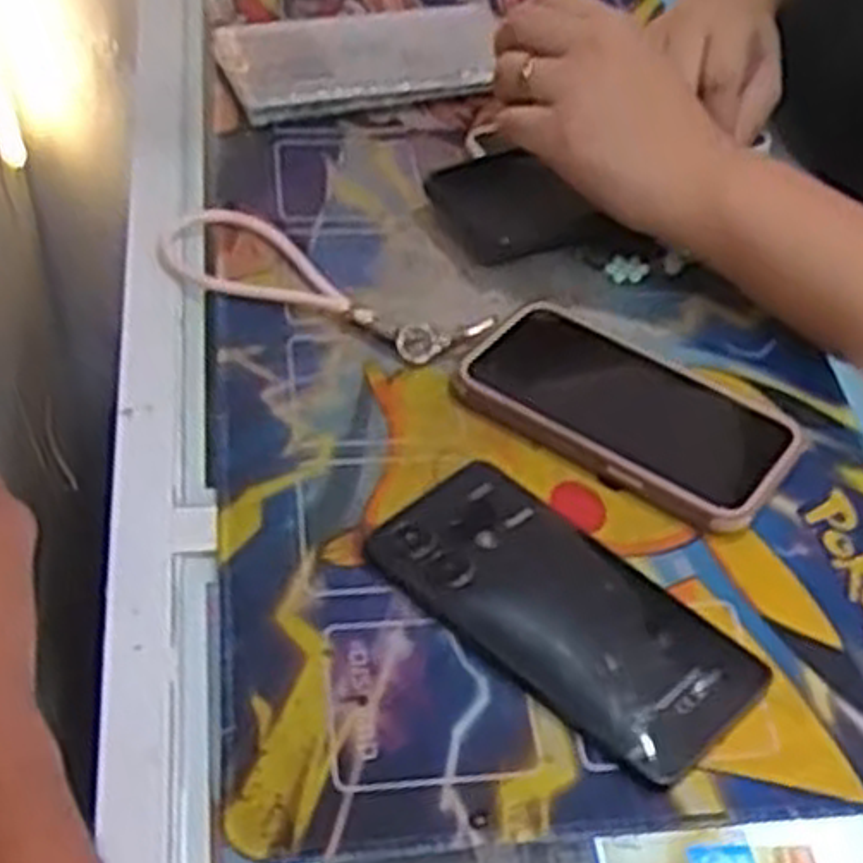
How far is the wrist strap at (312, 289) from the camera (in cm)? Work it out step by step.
Edge pixels: (165, 231), (476, 341)
Physical size parallel to the image plane ≈ 16.0 cm
Apparent size = √((476 − 165)² + (341 − 231)²) = 330 px
Focal length ≈ 1240 px
Depth = focal length × physical size / apparent size = 1240 × 16.0 / 330 = 60.1 cm
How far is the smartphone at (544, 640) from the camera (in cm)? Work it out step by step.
Edge pixels: (406, 507), (723, 738)
Physical size parallel to the image plane ≈ 15.6 cm
Apparent size = √((723 − 406)² + (738 − 507)²) = 392 px
Depth = focal length × physical size / apparent size = 1240 × 15.6 / 392 = 49.3 cm
